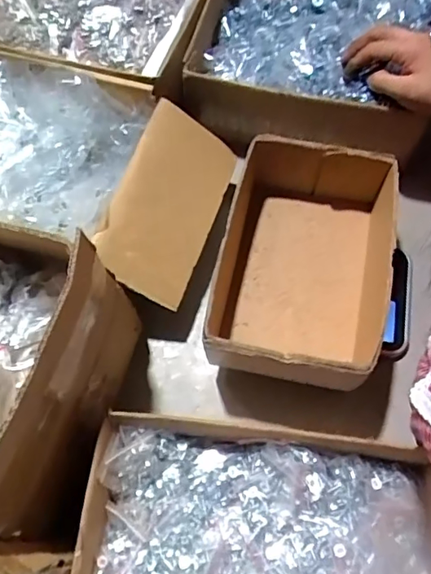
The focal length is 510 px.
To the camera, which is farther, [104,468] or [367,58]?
[367,58]

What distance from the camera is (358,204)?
62.6cm

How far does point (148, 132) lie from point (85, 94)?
4.42 inches

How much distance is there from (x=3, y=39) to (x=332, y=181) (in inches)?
20.40

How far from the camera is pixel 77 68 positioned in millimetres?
631

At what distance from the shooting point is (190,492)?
480 millimetres

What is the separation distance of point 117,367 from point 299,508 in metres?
0.235

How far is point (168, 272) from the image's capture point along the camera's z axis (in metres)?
0.576

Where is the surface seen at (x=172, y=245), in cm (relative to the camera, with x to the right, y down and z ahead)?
(-5.0, -4.8, 59.2)

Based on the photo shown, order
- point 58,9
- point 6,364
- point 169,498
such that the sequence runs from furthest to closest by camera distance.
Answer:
point 58,9, point 169,498, point 6,364

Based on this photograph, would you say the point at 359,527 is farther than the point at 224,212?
No

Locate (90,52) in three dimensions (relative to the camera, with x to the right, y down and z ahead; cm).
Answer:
(-17.9, -33.7, 73.4)

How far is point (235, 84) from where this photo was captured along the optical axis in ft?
2.044

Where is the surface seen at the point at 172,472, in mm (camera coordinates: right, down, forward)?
(-41, 177, 486)

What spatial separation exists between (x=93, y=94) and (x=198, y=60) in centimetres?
14.4

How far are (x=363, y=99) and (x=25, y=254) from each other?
0.428 meters

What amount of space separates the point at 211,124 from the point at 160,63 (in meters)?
0.108

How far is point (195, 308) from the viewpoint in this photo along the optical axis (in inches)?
24.28

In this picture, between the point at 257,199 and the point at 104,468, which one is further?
the point at 257,199

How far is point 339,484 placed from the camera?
467 mm

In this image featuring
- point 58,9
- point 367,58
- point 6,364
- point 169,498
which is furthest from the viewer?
point 58,9

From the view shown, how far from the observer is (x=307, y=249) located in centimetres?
62.3

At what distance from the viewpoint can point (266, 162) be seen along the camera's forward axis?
592 millimetres
